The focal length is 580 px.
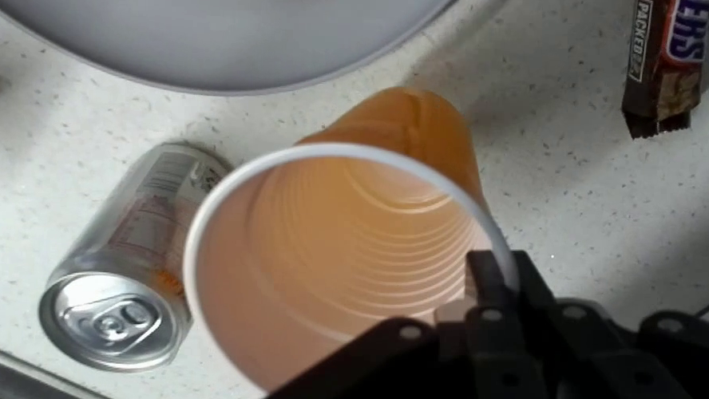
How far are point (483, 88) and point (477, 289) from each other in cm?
17.1

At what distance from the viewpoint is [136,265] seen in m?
0.223

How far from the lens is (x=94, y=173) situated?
1.035ft

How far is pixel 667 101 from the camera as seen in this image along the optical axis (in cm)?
26.1

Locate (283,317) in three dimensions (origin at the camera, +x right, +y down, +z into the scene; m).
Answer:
(-0.024, 0.040, 0.196)

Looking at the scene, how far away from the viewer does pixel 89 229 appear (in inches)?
9.62

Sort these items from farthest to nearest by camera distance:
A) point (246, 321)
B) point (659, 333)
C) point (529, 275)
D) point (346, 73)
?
point (346, 73)
point (246, 321)
point (529, 275)
point (659, 333)

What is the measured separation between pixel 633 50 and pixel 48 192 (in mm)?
304

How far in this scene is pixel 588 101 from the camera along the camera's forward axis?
288 millimetres

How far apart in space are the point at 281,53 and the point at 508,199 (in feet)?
0.472

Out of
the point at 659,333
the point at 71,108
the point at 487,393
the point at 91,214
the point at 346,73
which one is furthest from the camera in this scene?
the point at 91,214

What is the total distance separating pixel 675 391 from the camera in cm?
8.6

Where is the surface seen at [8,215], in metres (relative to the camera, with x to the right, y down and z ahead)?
(-0.187, 0.009, 0.330)

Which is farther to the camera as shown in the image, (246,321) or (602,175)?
(602,175)

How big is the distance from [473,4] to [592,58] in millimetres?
65

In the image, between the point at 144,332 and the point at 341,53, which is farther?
the point at 341,53

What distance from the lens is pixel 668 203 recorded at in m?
0.317

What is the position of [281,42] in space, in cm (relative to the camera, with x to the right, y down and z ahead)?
(-3.2, -7.0, 26.9)

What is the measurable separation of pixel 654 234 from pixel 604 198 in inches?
1.66

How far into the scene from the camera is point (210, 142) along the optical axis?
30.5cm

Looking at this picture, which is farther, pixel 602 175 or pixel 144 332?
pixel 602 175

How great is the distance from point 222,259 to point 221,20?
0.439 ft

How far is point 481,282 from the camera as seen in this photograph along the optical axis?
0.139m
